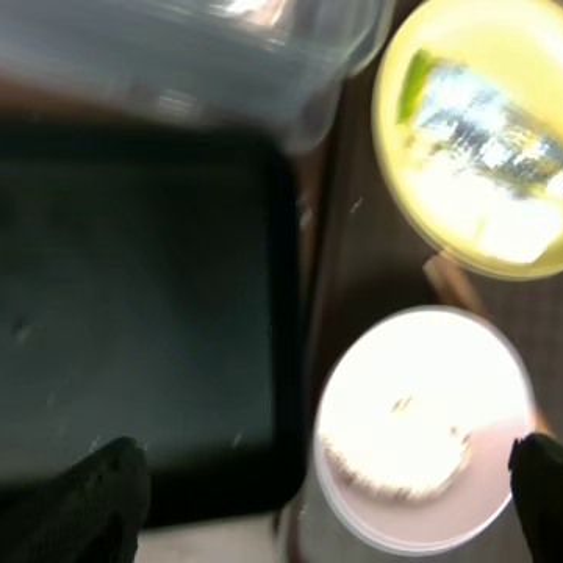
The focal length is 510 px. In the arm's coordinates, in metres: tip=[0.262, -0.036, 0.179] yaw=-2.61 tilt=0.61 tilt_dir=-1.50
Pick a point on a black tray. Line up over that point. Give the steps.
Black tray: at (60, 265)
Spot straight below the gripper: (221, 371)
Error right in the picture ≈ -0.082 m
Error up in the picture ≈ 0.054 m
Picture right, in the arm's axes = (cos(yaw), sin(yaw)) = (cos(-2.61), sin(-2.61)) = (-0.862, -0.507)
Picture up, in the arm's axes = (-sin(yaw), cos(yaw)) = (0.507, -0.862)
Move = error right · picture right + error up · picture up = -0.082 · (-0.862, -0.507) + 0.054 · (0.507, -0.862) = (0.098, -0.005) m
Goal = tip + move = (0.262, -0.036) + (0.098, -0.005) = (0.360, -0.041) m
Distance to move = √(0.098² + (-0.005)²) = 0.098 m
Lined up before moving (within 0.02 m)? 0.098 ≥ 0.02, so no
